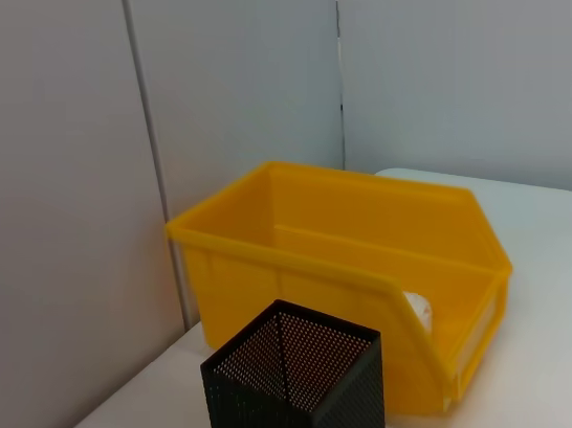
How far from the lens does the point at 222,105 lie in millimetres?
567

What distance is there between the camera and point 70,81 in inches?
16.27

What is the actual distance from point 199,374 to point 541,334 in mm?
268

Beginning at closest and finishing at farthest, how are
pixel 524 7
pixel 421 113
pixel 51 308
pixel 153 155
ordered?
pixel 51 308
pixel 153 155
pixel 524 7
pixel 421 113

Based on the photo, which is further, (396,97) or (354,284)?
(396,97)

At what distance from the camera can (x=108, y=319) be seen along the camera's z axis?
1.568 ft

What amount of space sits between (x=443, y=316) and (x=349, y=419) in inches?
8.07

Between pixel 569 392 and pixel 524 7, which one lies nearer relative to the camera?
pixel 569 392

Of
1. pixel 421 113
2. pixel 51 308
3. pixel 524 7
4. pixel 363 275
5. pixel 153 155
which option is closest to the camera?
pixel 363 275

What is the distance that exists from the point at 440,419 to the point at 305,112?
0.415 m

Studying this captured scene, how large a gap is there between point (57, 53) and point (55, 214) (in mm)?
102

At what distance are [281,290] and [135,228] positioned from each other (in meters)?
0.128

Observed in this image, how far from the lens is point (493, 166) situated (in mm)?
793

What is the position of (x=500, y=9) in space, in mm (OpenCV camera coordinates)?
(238, -227, 712)

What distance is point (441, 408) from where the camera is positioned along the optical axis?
402 millimetres

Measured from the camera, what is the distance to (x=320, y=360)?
0.383 m

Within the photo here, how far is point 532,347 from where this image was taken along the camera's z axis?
487 mm

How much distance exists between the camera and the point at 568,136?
73.5 cm

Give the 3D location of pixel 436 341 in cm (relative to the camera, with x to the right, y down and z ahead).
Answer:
(11.7, 10.0, 49.8)

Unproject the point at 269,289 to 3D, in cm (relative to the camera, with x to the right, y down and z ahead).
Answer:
(-1.1, 5.2, 44.0)

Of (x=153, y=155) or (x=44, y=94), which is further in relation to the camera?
(x=153, y=155)

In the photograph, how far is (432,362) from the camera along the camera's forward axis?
38.6 cm

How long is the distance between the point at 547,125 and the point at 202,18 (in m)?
0.433
